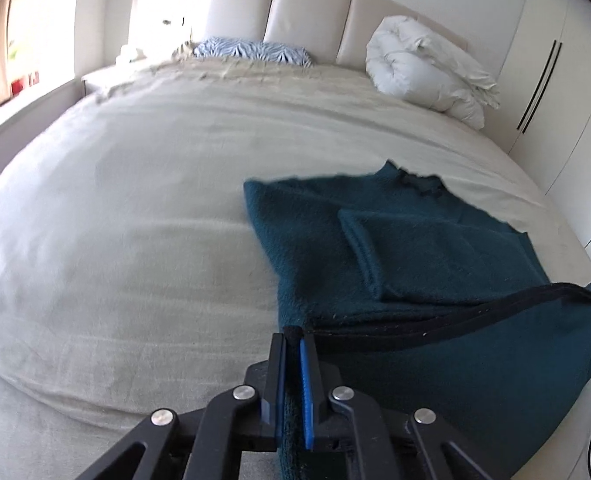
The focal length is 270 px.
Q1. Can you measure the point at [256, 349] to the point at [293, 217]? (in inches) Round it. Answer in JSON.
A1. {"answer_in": 5}

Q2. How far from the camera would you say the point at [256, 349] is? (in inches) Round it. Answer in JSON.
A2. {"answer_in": 6}

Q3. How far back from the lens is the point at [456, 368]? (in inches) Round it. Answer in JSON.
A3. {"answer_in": 7}

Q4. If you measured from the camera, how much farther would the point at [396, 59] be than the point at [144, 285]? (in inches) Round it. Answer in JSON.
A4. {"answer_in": 34}

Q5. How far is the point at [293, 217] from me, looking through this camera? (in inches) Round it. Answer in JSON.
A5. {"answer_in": 9}

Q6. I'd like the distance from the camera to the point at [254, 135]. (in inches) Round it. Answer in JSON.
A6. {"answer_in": 15}

